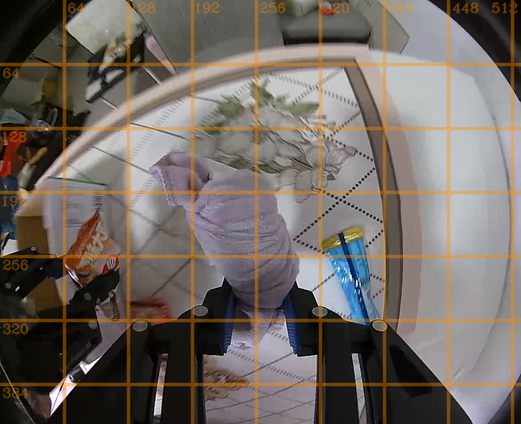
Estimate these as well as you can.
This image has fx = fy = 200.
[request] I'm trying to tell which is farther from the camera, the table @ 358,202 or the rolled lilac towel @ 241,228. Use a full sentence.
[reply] Given the table @ 358,202 and the rolled lilac towel @ 241,228, the farther one from the lens is the table.
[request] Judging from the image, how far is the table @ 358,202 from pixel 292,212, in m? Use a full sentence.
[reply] distance from the table @ 358,202 to pixel 292,212 is roughly 0.069 m
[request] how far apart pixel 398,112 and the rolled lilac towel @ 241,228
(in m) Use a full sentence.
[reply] The straight-line distance between pixel 398,112 and the rolled lilac towel @ 241,228 is 0.232 m.
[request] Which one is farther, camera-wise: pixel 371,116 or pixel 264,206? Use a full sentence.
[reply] For pixel 371,116 versus pixel 264,206, the deeper object is pixel 371,116.
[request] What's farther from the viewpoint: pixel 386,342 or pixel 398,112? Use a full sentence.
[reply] Looking at pixel 386,342 and pixel 398,112, the one further back is pixel 398,112.
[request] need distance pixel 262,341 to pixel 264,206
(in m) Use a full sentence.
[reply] The straight-line distance between pixel 262,341 and pixel 264,206 is 0.198 m.
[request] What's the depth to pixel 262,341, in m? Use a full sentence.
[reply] Pixel 262,341 sits 0.212 m from the camera.
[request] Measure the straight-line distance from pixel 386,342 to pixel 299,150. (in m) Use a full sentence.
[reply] The real-world distance between pixel 386,342 and pixel 299,150 is approximately 0.181 m.
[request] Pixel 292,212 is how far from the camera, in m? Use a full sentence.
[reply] In camera coordinates, pixel 292,212 has a depth of 0.197 m.
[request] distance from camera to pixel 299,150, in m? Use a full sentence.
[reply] Looking through the camera, pixel 299,150 is about 0.192 m away.
